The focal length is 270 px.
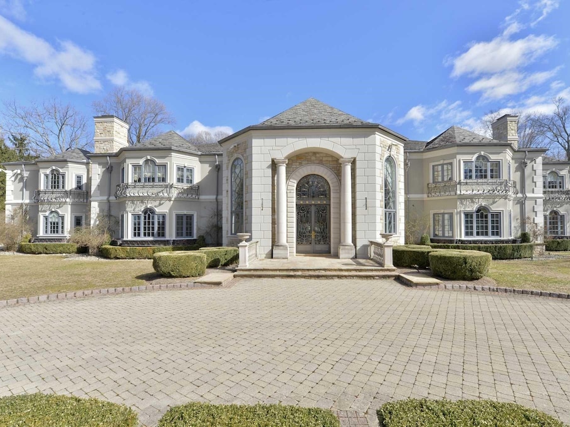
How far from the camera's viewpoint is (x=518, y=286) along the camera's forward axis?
8279mm

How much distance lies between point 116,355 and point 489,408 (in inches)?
191

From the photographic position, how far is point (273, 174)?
13788 mm

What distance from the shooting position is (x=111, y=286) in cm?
896

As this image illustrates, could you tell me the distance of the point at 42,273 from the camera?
459 inches

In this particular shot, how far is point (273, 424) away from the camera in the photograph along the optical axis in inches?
97.1

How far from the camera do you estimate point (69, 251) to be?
68.6 feet

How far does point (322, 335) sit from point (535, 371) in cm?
297

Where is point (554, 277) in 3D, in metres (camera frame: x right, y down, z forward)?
(9.79, 2.34, 9.55)

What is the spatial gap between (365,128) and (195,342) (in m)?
12.0

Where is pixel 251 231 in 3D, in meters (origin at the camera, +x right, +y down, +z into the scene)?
(-1.59, 0.90, 13.43)

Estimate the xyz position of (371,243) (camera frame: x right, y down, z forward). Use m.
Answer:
(4.08, 1.43, 12.71)

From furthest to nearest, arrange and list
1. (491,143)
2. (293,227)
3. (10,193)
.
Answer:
(10,193) → (491,143) → (293,227)

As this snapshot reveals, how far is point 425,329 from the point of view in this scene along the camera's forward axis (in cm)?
508

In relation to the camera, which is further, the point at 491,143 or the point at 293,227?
the point at 491,143

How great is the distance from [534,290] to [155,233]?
20.0m

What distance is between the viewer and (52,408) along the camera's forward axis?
273 cm

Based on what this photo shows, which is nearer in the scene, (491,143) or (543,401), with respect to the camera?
(543,401)

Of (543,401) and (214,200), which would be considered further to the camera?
(214,200)

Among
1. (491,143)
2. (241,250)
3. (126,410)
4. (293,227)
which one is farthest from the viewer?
(491,143)

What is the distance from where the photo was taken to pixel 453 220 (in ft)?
57.2

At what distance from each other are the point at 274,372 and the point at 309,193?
11345 mm

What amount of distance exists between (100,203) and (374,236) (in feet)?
65.4
